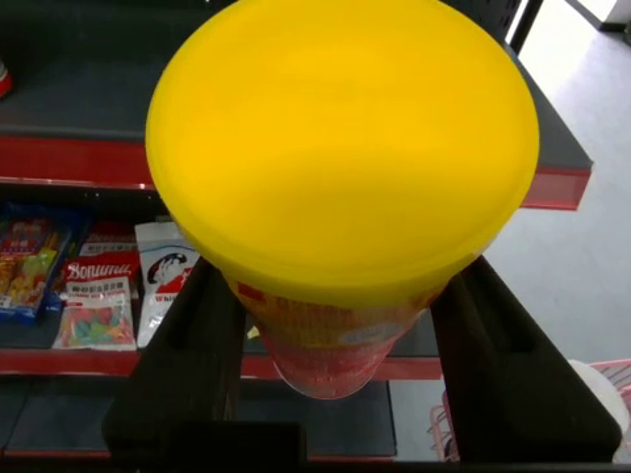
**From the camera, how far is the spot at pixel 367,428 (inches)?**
40.5 in.

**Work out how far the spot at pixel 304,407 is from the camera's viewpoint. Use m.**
1.041 m.

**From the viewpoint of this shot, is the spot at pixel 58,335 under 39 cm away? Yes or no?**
No.

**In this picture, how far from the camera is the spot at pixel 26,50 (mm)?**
477 mm.

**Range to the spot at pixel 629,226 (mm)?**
1771 mm.

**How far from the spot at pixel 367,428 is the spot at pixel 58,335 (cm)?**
69.1 cm.

